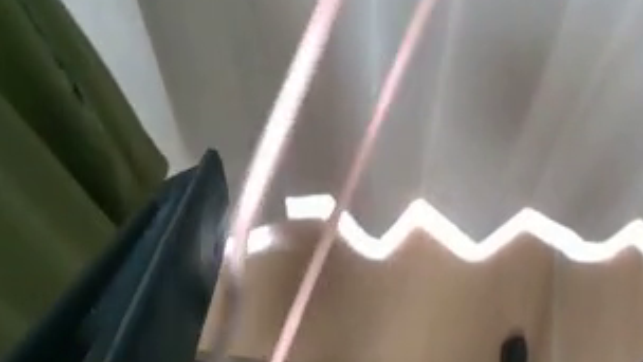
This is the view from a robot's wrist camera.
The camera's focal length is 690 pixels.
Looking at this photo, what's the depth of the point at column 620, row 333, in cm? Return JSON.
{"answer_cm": 100.1}
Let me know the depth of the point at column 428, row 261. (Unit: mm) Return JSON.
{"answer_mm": 1056}
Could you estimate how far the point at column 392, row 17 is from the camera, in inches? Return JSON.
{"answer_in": 26.9}
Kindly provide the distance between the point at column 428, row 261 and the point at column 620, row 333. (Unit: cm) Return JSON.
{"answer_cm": 32.1}
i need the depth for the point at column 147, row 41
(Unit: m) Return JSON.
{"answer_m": 0.754}
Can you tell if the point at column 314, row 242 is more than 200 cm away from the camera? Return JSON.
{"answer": false}
